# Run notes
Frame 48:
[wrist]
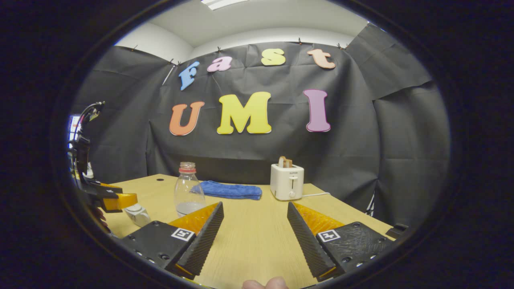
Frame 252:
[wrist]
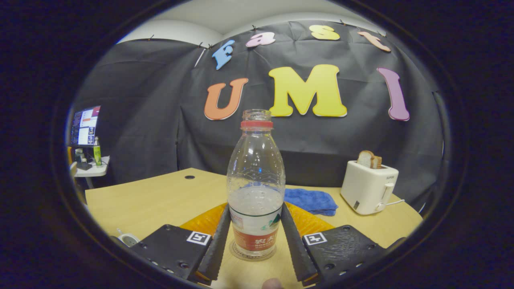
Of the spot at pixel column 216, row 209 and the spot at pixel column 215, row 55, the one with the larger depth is the spot at pixel column 215, row 55.
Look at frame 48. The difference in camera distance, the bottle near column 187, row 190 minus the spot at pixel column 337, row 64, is -45 cm.
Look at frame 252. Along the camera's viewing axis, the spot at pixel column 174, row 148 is 84 cm out.
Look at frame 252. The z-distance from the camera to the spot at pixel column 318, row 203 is 35 cm.
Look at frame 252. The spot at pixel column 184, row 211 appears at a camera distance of 30 cm.
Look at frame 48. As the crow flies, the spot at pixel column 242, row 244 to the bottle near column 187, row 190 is 20 cm.
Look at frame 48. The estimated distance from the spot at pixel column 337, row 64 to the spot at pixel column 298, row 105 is 58 cm.
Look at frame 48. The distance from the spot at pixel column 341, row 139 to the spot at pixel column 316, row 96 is 33 cm.
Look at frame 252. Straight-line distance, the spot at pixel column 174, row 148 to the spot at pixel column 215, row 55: 98 cm.
